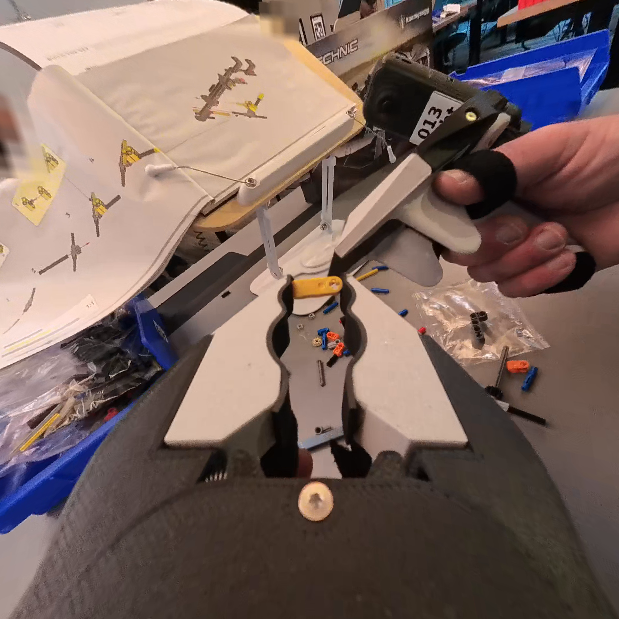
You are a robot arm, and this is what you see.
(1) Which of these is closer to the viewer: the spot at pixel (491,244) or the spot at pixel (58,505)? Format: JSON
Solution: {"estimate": "spot at pixel (491,244)"}
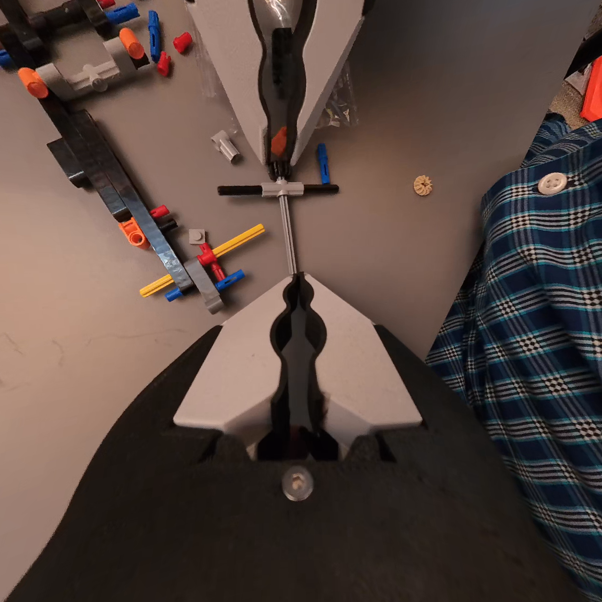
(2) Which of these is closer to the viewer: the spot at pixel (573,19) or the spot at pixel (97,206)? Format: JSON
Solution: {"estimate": "spot at pixel (97,206)"}
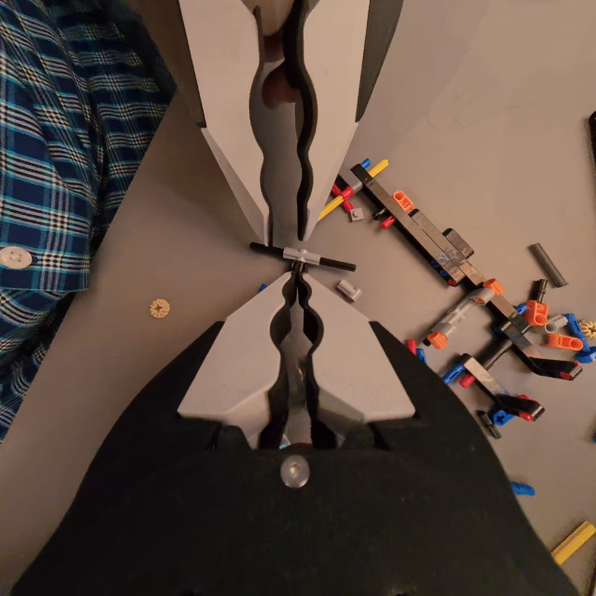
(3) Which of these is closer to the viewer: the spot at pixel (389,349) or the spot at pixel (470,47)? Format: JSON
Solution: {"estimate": "spot at pixel (389,349)"}
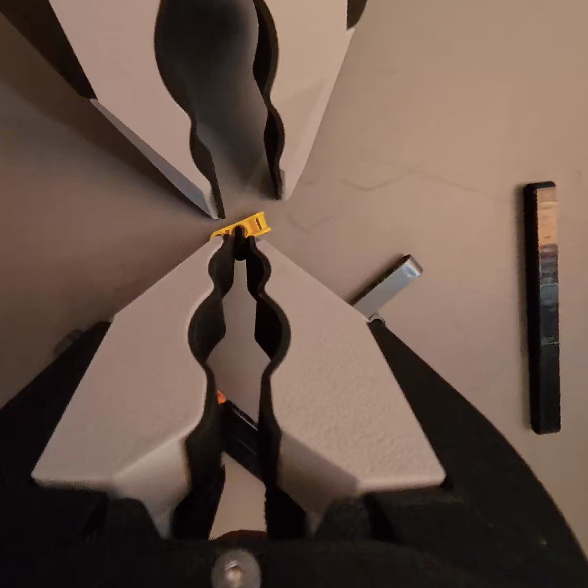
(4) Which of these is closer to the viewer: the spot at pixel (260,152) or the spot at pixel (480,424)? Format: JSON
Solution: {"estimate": "spot at pixel (480,424)"}
